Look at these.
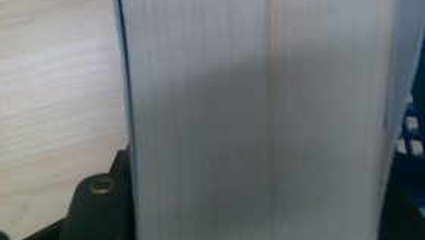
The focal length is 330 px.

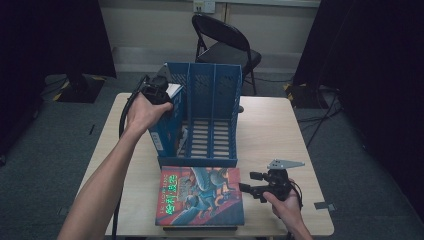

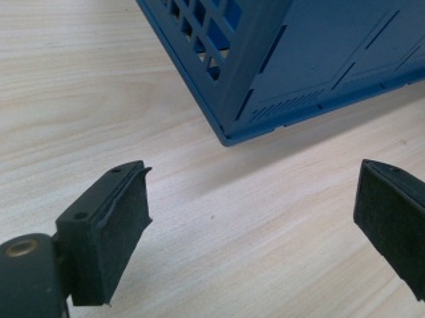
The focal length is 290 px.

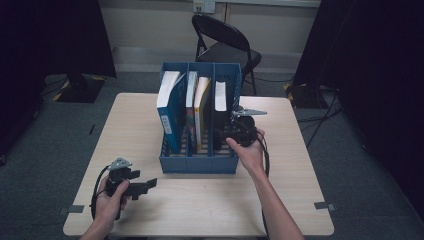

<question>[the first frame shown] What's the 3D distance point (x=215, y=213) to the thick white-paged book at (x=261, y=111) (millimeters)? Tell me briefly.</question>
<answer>About 22 mm, straight-line.</answer>
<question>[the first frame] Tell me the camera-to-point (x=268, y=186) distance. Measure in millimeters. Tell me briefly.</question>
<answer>It's about 65 mm away.</answer>
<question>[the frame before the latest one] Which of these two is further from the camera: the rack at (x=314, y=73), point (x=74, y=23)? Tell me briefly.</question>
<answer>Point (x=74, y=23) lies farther out.</answer>
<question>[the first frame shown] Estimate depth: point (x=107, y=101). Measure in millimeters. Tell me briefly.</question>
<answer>Roughly 283 mm.</answer>
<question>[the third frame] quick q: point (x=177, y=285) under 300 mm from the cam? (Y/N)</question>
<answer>Y.</answer>
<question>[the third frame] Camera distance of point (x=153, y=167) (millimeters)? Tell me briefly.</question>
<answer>It's 159 mm away.</answer>
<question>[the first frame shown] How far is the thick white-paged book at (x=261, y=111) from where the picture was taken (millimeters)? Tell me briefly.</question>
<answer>Approximately 61 mm.</answer>
